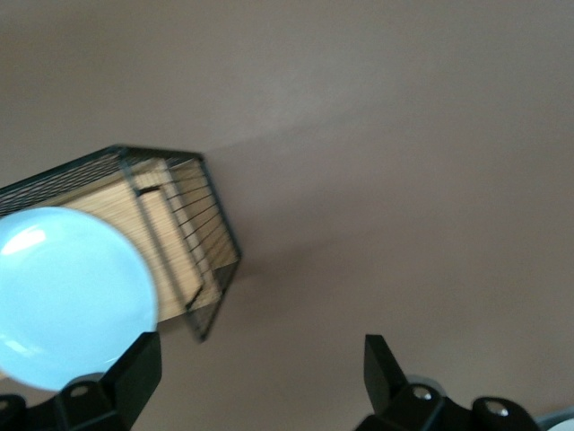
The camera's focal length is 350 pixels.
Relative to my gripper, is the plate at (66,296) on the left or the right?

left

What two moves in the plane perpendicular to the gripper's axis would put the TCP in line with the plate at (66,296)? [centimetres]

left by 20.9 / down by 4.0

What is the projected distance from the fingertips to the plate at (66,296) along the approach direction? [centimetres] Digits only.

17.8

